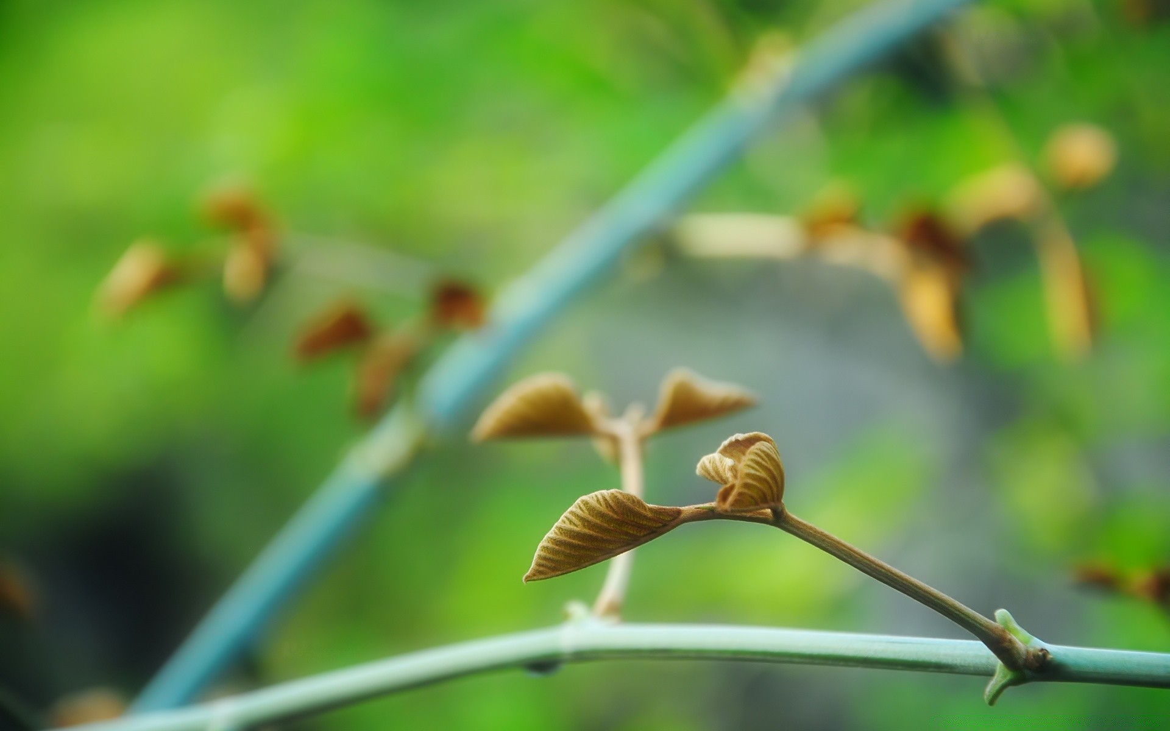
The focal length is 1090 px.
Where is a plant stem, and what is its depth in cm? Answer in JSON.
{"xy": [910, 589], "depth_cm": 14.0}
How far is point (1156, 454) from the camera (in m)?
0.373
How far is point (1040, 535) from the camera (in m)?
0.383
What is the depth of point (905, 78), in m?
0.412
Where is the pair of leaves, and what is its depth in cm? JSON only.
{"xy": [591, 410], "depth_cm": 19.9}
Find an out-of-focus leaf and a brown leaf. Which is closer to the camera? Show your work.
Out-of-focus leaf: pixel (136, 276), depth ~ 29.0 cm
Brown leaf: pixel (599, 532), depth ~ 14.1 cm
Depths: 14.1 < 29.0
Closer to the camera: brown leaf
